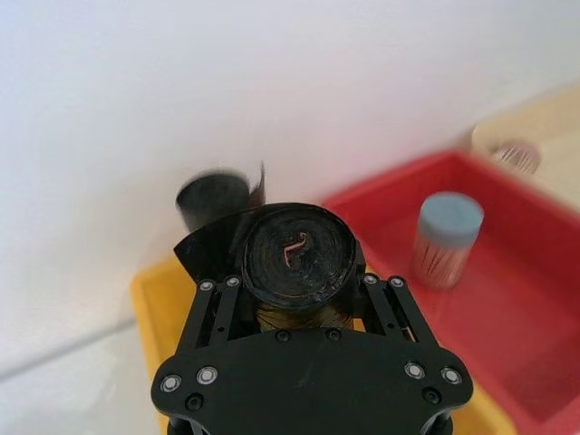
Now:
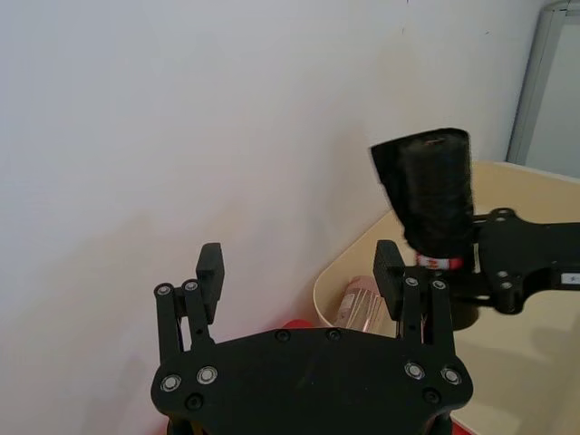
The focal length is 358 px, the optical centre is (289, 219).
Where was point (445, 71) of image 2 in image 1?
out of view
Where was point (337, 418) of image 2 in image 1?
on the gripper
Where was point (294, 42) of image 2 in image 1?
out of view
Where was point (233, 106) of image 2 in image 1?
out of view
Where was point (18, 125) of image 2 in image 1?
out of view
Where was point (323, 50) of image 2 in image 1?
out of view
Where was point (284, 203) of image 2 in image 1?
[474, 41]
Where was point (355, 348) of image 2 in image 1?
on the gripper
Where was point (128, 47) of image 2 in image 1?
out of view
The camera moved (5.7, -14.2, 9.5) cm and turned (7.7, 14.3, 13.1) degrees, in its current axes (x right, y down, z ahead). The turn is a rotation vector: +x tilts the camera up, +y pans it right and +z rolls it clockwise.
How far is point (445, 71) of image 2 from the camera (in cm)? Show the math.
In image 1: out of view, so can't triangulate
Estimated depth ≈ 43.6 cm
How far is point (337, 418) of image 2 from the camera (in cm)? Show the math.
In image 1: it moves with the camera, so can't triangulate
Estimated depth ≈ 9.1 cm
